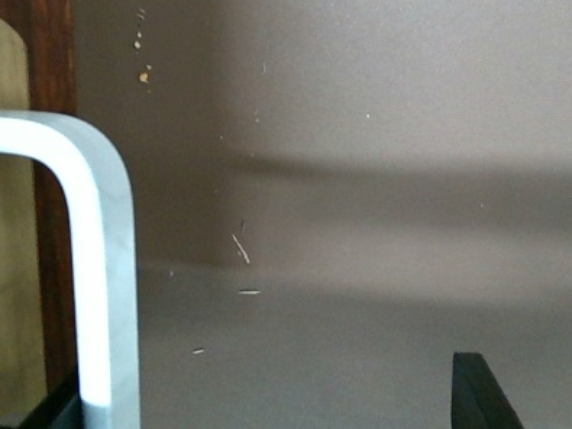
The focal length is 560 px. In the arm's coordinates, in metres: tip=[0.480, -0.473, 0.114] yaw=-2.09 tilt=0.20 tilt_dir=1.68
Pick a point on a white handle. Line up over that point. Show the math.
White handle: at (89, 167)
Going straight down, the gripper lands at: (342, 224)
Error right in the picture ~ -0.030 m
Error up in the picture ~ 0.068 m
Picture right, in the arm's axes = (cos(yaw), sin(yaw)) = (cos(-2.09), sin(-2.09)) = (-0.496, -0.868)
Picture up, in the arm's axes = (-sin(yaw), cos(yaw)) = (0.868, -0.496)
Move = error right * picture right + error up * picture up = -0.030 * (-0.496, -0.868) + 0.068 * (0.868, -0.496) = (0.074, -0.008) m
New position = tip + move = (0.480, -0.473) + (0.074, -0.008) = (0.554, -0.481) m
Distance to move = sqrt(0.074**2 + (-0.008)**2) = 0.074 m
Lined up to begin with (within 0.02 m)? 0.074 >= 0.02, so no
